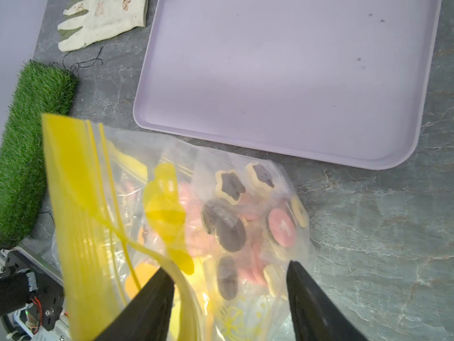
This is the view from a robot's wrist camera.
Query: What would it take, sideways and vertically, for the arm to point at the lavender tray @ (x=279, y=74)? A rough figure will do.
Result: Before approaching the lavender tray @ (x=279, y=74), the arm must first move 7 cm right and 8 cm up.
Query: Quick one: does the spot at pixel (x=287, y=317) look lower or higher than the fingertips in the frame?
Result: In the frame, the spot at pixel (x=287, y=317) appears lower than the fingertips.
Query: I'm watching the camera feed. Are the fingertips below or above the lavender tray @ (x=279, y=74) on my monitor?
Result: The fingertips appear below the lavender tray @ (x=279, y=74) in the 2D image.
